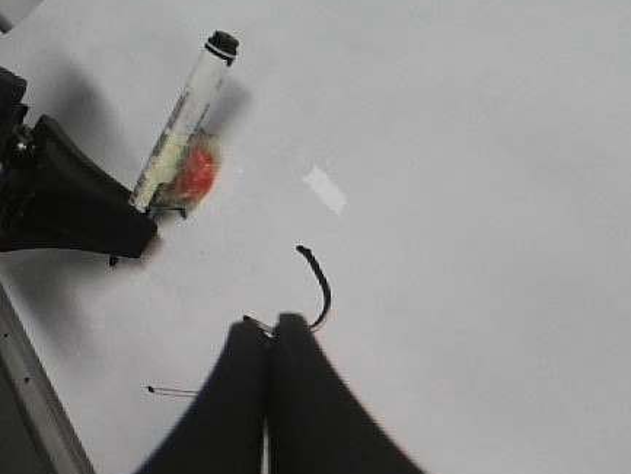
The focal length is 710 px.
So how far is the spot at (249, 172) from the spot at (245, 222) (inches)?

roughly 1.0 inches

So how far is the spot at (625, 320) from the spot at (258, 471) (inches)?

roughly 8.8 inches

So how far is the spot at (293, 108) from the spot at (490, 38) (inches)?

roughly 3.9 inches

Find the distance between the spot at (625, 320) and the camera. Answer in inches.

roughly 10.5 inches

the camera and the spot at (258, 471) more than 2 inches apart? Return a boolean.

true

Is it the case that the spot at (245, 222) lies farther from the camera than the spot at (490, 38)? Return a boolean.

true

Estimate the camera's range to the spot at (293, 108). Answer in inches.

roughly 13.8 inches

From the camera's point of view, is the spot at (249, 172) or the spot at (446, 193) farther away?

the spot at (249, 172)

